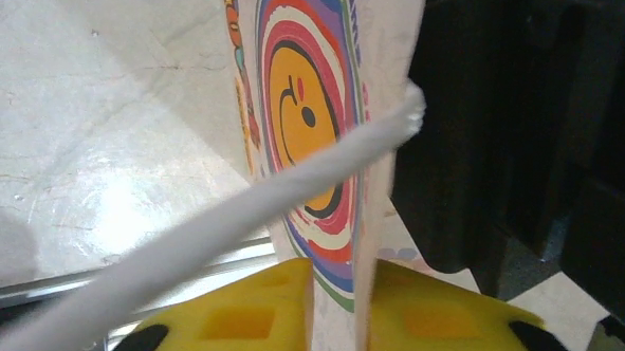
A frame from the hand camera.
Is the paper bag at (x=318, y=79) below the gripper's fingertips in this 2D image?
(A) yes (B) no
B
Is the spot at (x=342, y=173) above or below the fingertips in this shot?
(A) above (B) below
A
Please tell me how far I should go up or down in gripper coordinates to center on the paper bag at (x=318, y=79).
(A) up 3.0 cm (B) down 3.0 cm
A
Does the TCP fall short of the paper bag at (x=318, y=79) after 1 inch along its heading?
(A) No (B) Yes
B
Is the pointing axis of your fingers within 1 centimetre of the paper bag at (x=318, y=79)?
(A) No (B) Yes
A
